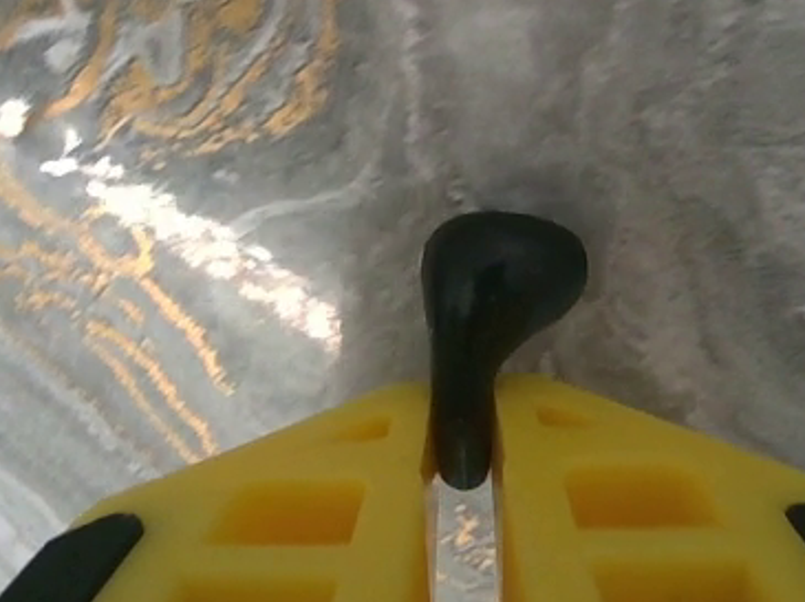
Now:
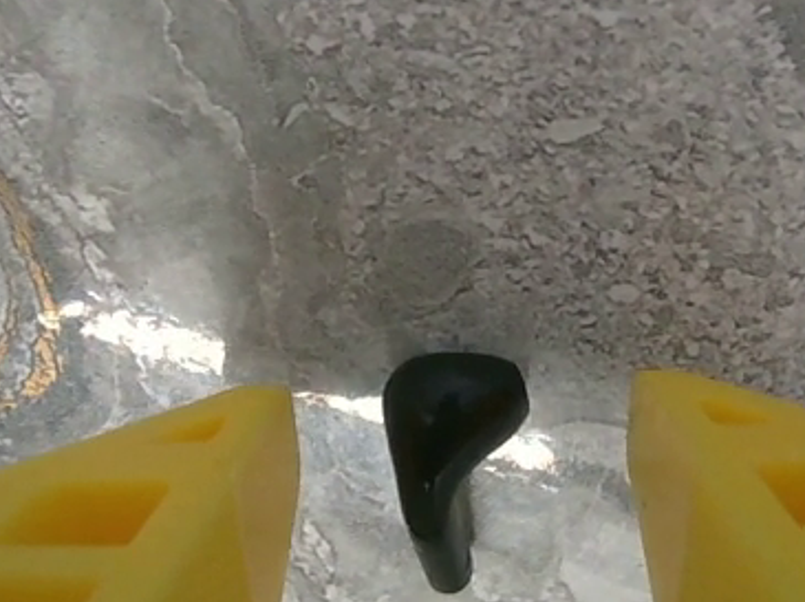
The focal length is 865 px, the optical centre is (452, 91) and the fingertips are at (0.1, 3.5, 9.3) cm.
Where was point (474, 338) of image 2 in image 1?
out of view
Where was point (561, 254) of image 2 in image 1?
out of view
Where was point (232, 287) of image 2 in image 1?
[551, 58]
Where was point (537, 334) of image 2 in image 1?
out of view
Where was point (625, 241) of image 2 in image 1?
out of view
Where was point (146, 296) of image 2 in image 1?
[446, 45]
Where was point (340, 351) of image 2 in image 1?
[654, 164]
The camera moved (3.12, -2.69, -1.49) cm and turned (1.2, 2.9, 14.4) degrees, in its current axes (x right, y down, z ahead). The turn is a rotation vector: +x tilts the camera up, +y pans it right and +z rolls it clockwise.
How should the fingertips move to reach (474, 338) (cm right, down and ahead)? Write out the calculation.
Match in image 1: out of view, so can't triangulate
Estimated depth ~ 10.2 cm
Right of the camera = (x - centre x) * depth / focal length = (474 - 452) * 10.2 / 865 = 0.3 cm
Down from the camera = (y - centre y) * depth / focal length = (338 - 91) * 10.2 / 865 = 2.9 cm
From the fingertips = (right, down, depth) - fingertips = (0.3, 2.9, 10.2) - (0.1, 3.5, 9.3) = (0.2, -0.6, 0.9) cm
Between the fingers? maybe
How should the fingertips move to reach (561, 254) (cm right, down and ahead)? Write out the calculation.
Match in image 1: out of view, so can't triangulate
Estimated depth ~ 9.9 cm
Right of the camera = (x - centre x) * depth / focal length = (561 - 452) * 9.9 / 865 = 1.2 cm
Down from the camera = (y - centre y) * depth / focal length = (254 - 91) * 9.9 / 865 = 1.9 cm
From the fingertips = (right, down, depth) - fingertips = (1.2, 1.9, 9.9) - (0.1, 3.5, 9.3) = (1.1, -1.6, 0.6) cm
Between the fingers? maybe
